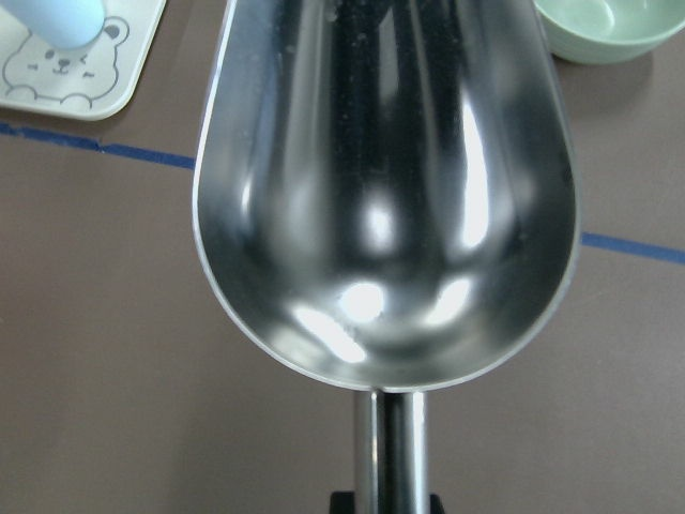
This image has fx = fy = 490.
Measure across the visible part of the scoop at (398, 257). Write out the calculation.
True size ≈ 9.9 cm
Endpoints: (200, 257), (573, 257)
Size in pixels = 573 − 200 = 373 px
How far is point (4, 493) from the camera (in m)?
0.33
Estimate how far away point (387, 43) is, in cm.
15.7
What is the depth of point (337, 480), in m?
0.33
